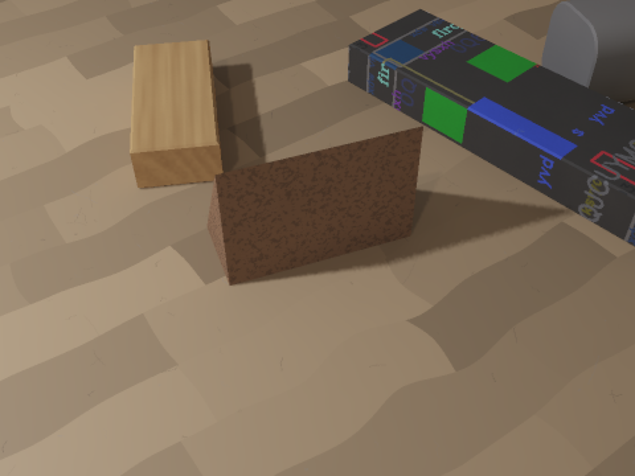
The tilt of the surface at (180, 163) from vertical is 0 degrees.
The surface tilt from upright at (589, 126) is 90 degrees.
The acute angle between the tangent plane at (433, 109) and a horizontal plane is 90 degrees.
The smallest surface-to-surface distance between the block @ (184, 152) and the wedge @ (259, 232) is 0.024m.
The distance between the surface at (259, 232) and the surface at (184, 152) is 0.060m.
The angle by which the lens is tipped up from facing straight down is 45 degrees.
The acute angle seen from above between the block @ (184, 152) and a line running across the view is 81 degrees.
